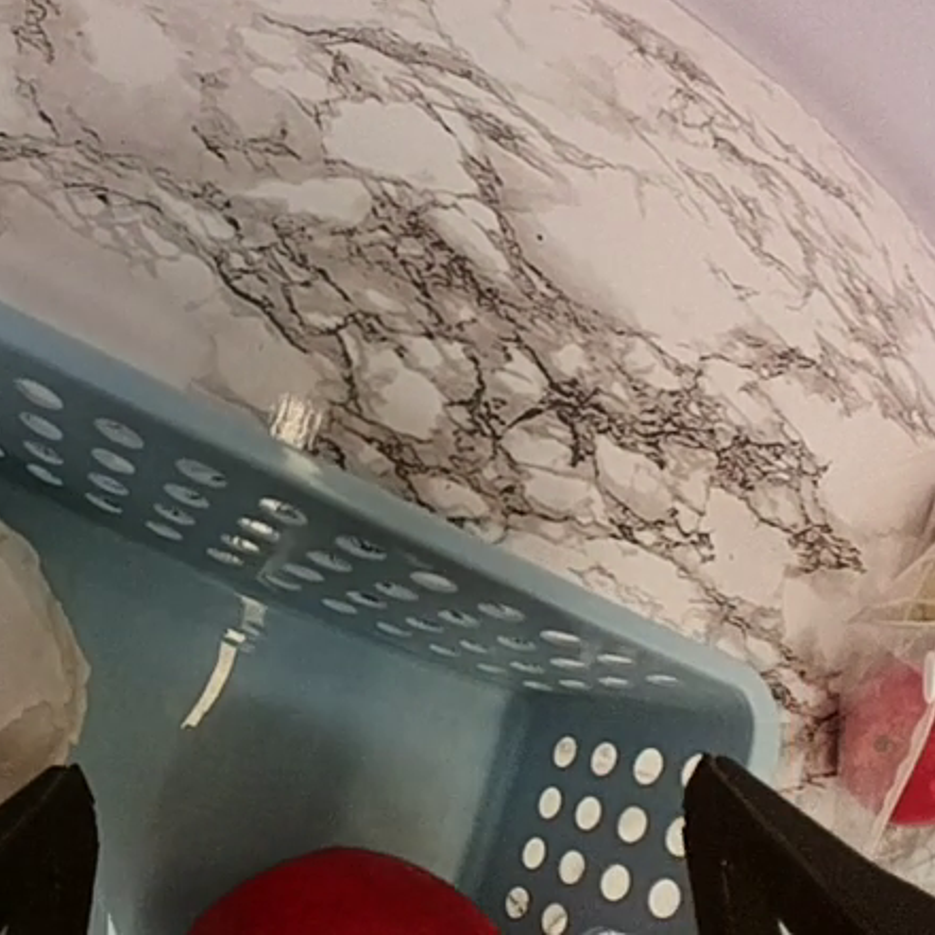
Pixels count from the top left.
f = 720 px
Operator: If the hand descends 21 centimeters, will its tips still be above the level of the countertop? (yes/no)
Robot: no
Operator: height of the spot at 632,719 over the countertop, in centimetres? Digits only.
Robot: 4.9
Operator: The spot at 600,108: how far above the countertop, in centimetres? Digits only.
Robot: 0.0
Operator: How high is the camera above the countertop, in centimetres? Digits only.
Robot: 18.4
